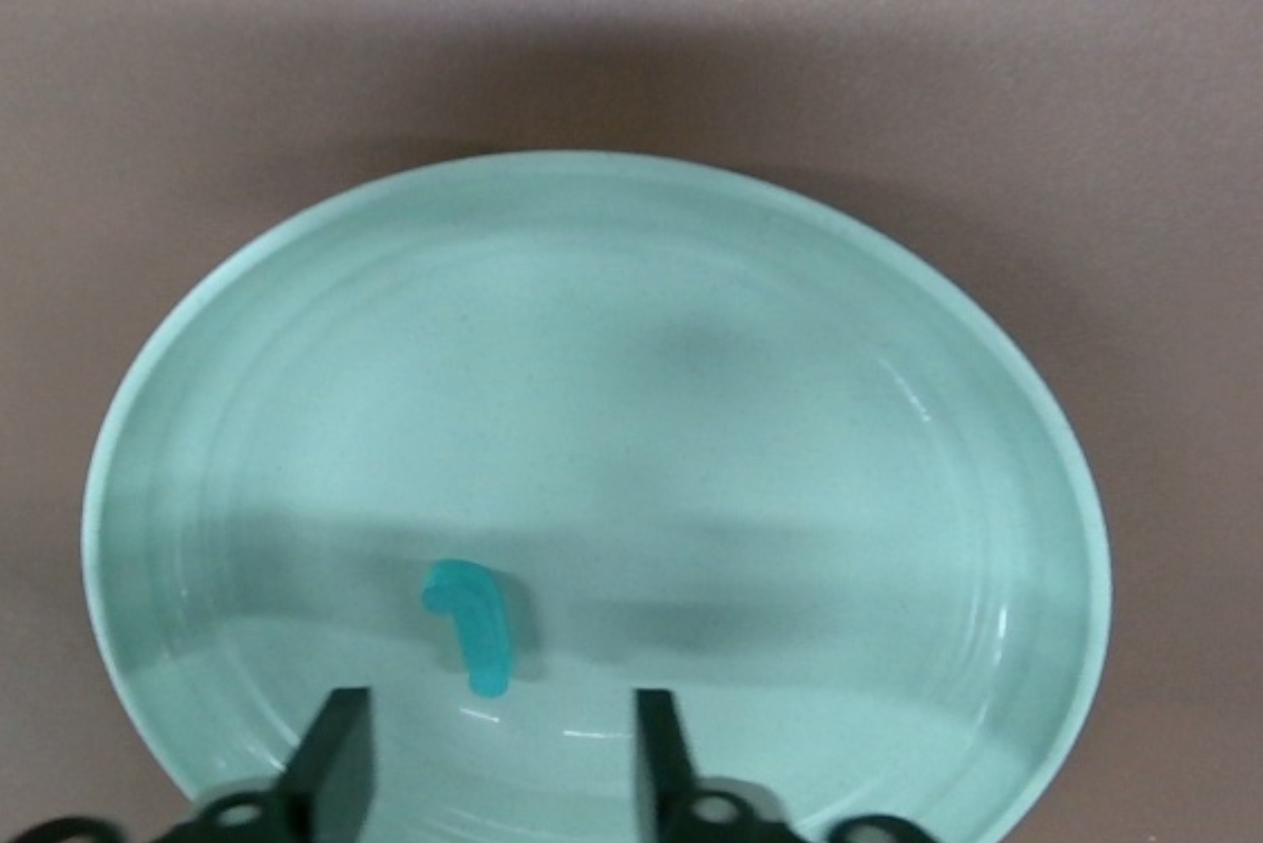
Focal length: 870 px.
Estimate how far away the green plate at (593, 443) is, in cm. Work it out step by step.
Physical size: about 18.7 cm
Edge pixels: (92, 628), (1076, 444)
Apparent size = sqrt((1076 - 92)^2 + (628 - 444)^2) = 1001 px
Depth = focal length * physical size / apparent size = 870 * 18.7 / 1001 = 16.3 cm
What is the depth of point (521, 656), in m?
0.20
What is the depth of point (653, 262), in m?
0.16
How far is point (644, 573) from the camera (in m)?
0.19
